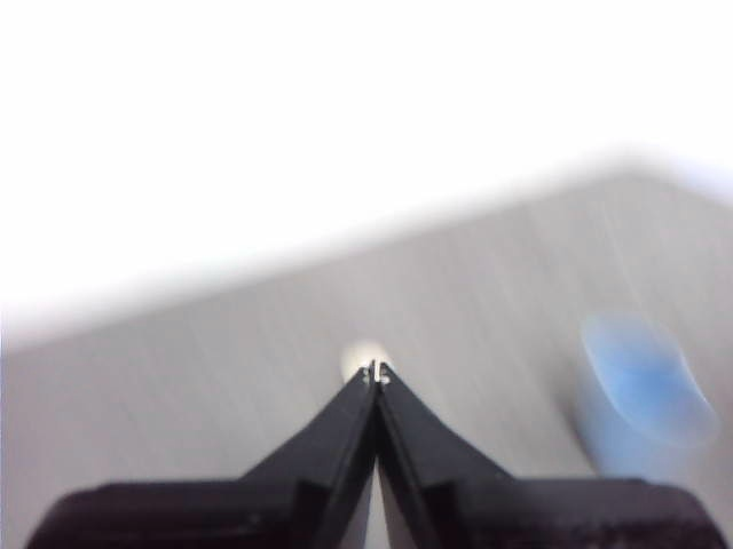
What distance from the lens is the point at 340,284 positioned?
0.76 metres

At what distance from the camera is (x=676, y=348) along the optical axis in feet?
2.07

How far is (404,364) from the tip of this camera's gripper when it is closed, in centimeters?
50.7

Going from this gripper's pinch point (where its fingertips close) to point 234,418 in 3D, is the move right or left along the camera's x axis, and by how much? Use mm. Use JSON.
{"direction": "left", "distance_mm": 152}

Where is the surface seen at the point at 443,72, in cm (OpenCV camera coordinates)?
(10.9, -32.2, 82.6)

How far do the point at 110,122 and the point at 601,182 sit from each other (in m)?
0.81

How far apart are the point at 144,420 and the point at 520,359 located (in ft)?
1.40

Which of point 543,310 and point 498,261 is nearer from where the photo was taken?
point 543,310

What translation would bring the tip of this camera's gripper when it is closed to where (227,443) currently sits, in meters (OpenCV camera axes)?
(-0.152, 0.143, 0.411)

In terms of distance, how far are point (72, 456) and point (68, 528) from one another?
1.863ft

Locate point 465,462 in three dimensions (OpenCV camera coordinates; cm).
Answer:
(1.4, 3.0, 8.3)

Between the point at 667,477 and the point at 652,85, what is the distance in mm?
849

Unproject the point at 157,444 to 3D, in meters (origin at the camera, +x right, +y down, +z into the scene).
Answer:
(-0.222, 0.173, 0.534)

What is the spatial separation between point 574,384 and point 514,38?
0.58 meters

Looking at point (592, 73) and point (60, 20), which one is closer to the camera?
point (60, 20)

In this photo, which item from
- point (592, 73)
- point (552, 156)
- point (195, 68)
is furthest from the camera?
point (552, 156)

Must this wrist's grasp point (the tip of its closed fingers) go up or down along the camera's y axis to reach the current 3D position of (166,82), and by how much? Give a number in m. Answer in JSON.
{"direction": "up", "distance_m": 0.270}

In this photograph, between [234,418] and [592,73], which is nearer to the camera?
[234,418]

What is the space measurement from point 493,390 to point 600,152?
704mm

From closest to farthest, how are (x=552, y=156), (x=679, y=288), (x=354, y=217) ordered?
1. (x=679, y=288)
2. (x=354, y=217)
3. (x=552, y=156)

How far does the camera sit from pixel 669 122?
1058 mm

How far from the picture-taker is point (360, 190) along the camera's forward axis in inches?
34.26

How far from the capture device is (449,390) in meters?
0.59

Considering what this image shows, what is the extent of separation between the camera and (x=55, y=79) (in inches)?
23.43

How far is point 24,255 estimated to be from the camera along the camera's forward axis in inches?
26.73

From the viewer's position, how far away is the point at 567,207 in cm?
90.3

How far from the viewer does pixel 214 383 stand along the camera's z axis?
0.60 m
